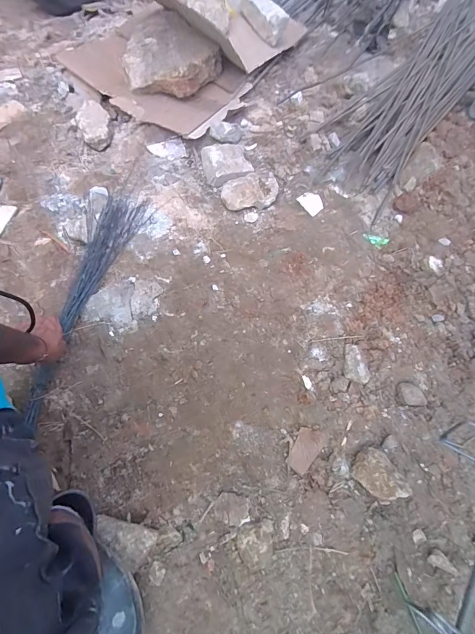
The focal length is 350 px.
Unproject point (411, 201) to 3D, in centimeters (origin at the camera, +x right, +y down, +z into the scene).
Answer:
(46.6, -30.9, 92.6)

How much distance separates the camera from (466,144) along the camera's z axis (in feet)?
3.620

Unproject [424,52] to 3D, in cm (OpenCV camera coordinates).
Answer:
(67.0, -94.6, 124.1)

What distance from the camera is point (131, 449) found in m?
0.597

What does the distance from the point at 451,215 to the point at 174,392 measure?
2.821ft

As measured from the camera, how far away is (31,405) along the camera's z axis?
1.982ft

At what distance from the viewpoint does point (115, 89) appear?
39.20 inches

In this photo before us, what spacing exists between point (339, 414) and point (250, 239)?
447 mm

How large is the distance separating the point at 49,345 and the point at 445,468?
696 mm

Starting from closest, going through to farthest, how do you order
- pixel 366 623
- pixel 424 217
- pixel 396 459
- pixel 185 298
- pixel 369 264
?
pixel 366 623 → pixel 396 459 → pixel 185 298 → pixel 369 264 → pixel 424 217

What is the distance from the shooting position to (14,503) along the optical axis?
8.40 inches

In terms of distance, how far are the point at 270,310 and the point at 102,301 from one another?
1.125 ft

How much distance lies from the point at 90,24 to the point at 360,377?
1.565 m

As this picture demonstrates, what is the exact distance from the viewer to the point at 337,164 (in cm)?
96.8

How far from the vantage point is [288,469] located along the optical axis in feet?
1.919

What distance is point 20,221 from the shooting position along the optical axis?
805mm

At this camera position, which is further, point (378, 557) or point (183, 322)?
point (183, 322)

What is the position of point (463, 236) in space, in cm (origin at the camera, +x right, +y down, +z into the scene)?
(59.1, -21.1, 90.5)

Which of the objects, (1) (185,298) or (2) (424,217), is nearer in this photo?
(1) (185,298)

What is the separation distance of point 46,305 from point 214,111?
751mm

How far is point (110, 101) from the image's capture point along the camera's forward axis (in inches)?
39.13

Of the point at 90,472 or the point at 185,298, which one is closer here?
the point at 90,472

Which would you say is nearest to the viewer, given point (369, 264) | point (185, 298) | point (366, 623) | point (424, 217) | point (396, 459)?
point (366, 623)
